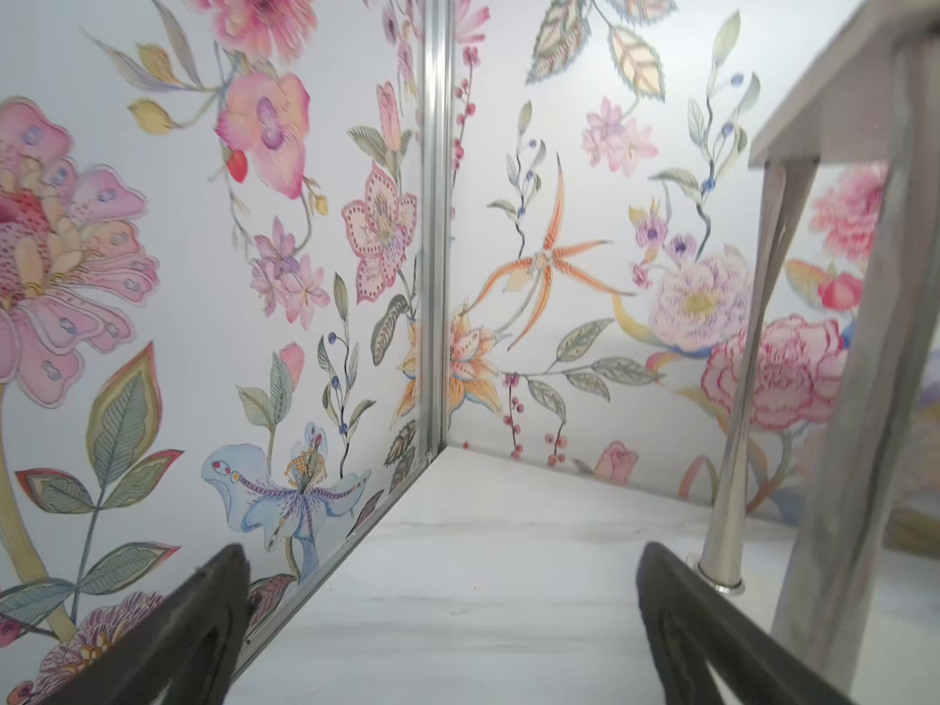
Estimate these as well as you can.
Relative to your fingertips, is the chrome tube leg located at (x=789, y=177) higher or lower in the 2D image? Higher.
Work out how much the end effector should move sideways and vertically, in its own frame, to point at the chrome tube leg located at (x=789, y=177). Right 19.9 cm; up 6.5 cm.
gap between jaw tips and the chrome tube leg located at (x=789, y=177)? 27.4 cm.
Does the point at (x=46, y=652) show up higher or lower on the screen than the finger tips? Lower.
